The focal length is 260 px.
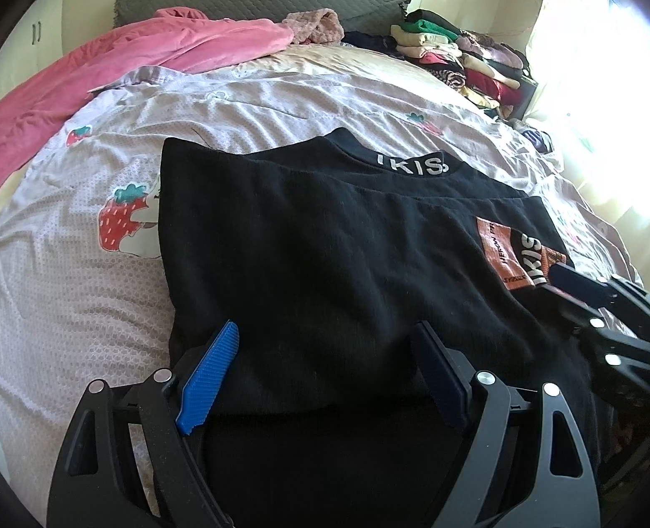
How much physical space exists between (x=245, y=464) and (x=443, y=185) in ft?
0.861

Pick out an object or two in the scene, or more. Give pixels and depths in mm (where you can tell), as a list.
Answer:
- black garment [315, 252]: 123 mm
- orange cuff [511, 256]: 172 mm
- pink blanket [127, 56]

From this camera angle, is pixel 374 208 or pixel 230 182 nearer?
pixel 230 182

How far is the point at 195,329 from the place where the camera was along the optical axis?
0.104 metres

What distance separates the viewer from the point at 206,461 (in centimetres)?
7.7

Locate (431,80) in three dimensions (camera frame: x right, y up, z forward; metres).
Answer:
(0.465, 0.790, 0.831)

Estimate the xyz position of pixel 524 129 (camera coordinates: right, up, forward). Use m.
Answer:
(1.231, 0.818, 1.053)

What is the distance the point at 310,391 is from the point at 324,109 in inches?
12.41

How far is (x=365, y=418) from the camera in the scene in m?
0.100

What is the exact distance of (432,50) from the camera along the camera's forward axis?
41.45 inches

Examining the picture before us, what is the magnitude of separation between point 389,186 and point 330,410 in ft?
0.563

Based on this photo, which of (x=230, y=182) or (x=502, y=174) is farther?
(x=502, y=174)

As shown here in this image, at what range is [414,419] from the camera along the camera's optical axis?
101 millimetres

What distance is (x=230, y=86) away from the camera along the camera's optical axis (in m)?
0.295

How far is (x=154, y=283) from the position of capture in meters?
0.128

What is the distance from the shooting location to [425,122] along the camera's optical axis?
35.2 centimetres

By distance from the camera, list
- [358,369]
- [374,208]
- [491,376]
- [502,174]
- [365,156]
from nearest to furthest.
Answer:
[491,376], [358,369], [374,208], [365,156], [502,174]

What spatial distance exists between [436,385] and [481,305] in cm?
7.5
